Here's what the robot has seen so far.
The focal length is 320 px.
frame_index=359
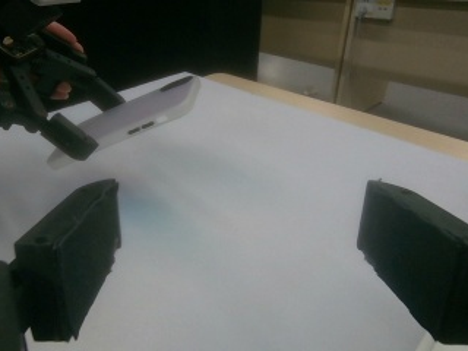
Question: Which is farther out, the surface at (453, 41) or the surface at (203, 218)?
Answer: That's the surface at (453, 41).

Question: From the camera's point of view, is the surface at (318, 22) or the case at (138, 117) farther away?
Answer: Looks like the surface at (318, 22).

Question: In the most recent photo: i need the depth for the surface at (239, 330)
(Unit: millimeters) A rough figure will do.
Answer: Maybe 207 mm.

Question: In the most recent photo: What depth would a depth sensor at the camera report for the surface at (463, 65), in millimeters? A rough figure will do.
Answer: 1363 mm.

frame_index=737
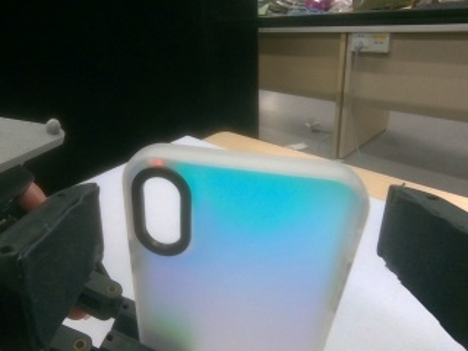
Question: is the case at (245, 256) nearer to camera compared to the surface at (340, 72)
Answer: yes

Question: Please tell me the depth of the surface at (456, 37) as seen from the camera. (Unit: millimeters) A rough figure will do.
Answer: About 1275 mm.

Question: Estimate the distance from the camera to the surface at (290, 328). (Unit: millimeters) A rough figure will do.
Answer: The depth is 93 mm.

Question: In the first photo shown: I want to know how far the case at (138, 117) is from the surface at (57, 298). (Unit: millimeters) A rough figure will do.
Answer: That's roughly 211 mm.

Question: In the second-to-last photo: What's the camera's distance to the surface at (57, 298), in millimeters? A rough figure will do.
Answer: Maybe 61 mm.

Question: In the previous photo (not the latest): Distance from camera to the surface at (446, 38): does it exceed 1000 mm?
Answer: yes

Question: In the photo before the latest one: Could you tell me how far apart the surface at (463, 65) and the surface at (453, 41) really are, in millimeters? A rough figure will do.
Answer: They're about 105 mm apart.

